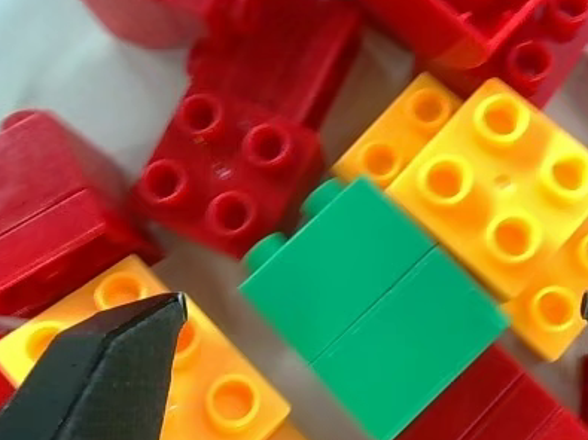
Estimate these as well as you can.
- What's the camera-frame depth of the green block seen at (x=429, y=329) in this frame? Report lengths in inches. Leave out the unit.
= 4.1
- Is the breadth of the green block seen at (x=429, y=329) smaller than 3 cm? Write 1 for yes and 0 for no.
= 1
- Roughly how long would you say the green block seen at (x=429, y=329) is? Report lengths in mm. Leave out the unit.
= 31
